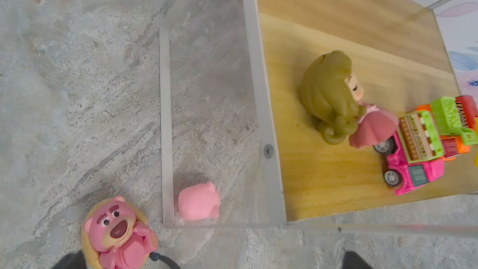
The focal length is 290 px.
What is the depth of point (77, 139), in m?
0.264
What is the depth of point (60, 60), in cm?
27.6
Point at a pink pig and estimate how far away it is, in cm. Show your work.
Pixel: (199, 199)
Opposite edges: (177, 203), (220, 199)
Size in pixels = sqrt((220 - 177)**2 + (203 - 199)**2) = 43 px
Real size ~ 4.2 cm
Depth = focal length * real size / size in pixels = 290 * 4.2 / 43 = 28.3 cm
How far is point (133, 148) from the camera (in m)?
0.287
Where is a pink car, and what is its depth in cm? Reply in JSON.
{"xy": [417, 174], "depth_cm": 19.7}
